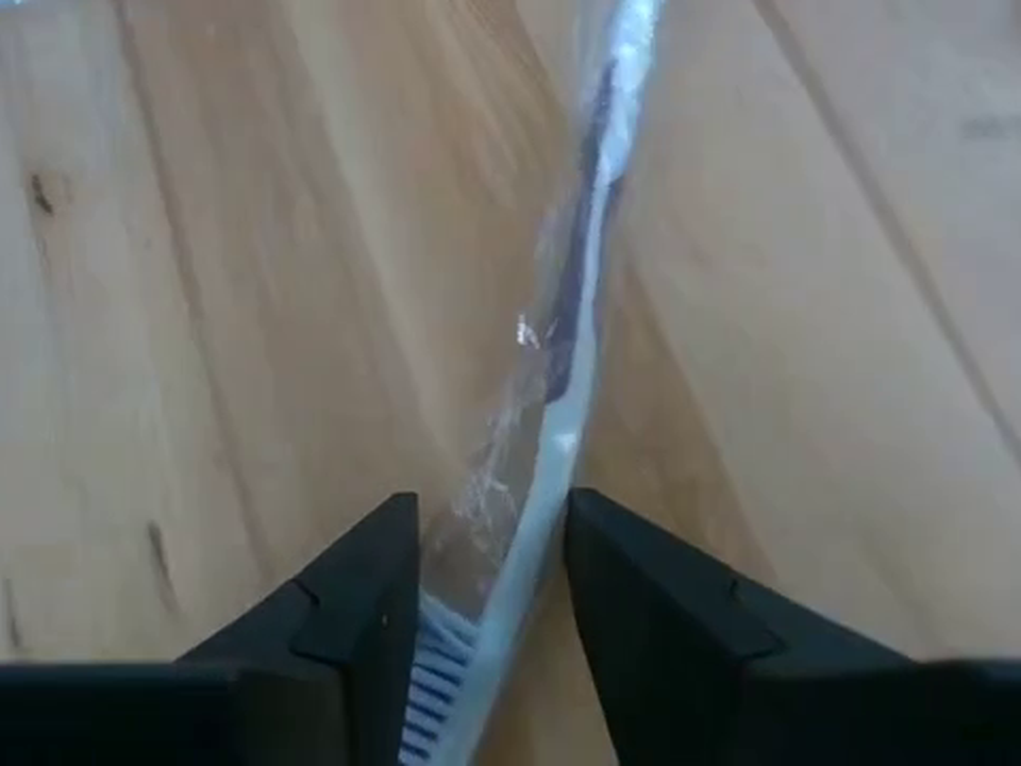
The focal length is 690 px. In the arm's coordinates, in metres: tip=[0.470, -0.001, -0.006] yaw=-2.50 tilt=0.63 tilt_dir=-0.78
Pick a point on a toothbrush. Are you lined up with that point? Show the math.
Toothbrush: pixel (571, 407)
Going straight down, the gripper lands at: (499, 509)
Gap right in the picture ≈ 0.012 m
Gap up in the picture ≈ 0.016 m
Picture right, in the arm's axes = (cos(yaw), sin(yaw)) = (cos(-2.50), sin(-2.50)) = (-0.801, -0.598)
Picture up, in the arm's axes = (-sin(yaw), cos(yaw)) = (0.598, -0.801)
Move = gap right · picture right + gap up · picture up = 0.012 · (-0.801, -0.598) + 0.016 · (0.598, -0.801) = (0.000, -0.020) m
Goal = tip + move = (0.470, -0.001) + (0.000, -0.020) = (0.470, -0.021) m
Distance to move = √(0.000² + (-0.020)²) = 0.02000 m
Lined up (within 0.02 m)? 0.02000 ≥ 0.02, so no
